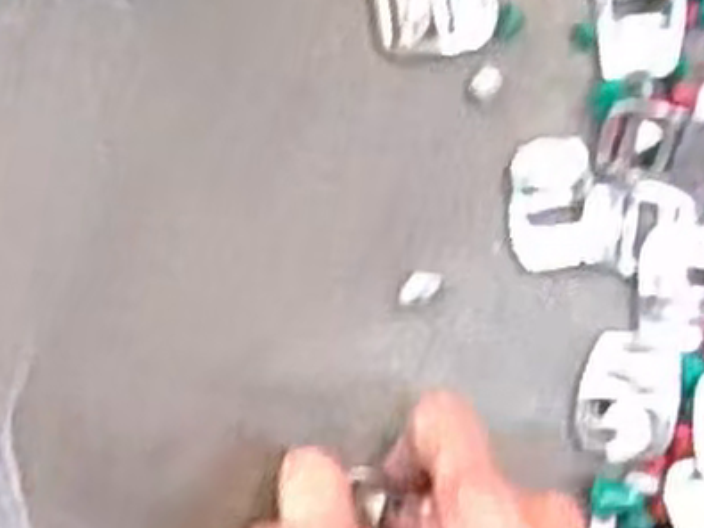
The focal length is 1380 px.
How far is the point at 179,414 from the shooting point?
1.471 feet

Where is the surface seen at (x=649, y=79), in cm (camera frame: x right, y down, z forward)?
(9.7, -6.0, 44.6)

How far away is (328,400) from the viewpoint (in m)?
0.456

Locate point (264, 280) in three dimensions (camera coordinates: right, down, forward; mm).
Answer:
(-28, 5, 453)

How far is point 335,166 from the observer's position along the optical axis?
0.451 m

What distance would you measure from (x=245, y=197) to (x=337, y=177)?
30 millimetres

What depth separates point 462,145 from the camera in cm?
45.2

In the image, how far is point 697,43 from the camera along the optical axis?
1.493 feet

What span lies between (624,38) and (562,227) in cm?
6.5

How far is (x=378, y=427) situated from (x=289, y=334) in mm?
42

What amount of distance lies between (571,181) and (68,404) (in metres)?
0.174

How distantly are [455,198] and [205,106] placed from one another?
8.5 centimetres

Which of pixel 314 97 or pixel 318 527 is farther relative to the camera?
pixel 314 97

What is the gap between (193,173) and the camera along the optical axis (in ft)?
1.453

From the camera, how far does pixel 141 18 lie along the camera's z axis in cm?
42.8

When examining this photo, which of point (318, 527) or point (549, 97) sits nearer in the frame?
point (318, 527)

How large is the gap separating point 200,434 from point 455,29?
6.07 inches

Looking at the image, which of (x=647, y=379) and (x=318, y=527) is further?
(x=647, y=379)

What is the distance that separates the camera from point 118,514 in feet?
1.441

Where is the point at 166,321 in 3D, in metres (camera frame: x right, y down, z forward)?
(-0.058, 0.018, 0.445)

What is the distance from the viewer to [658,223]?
45.3cm
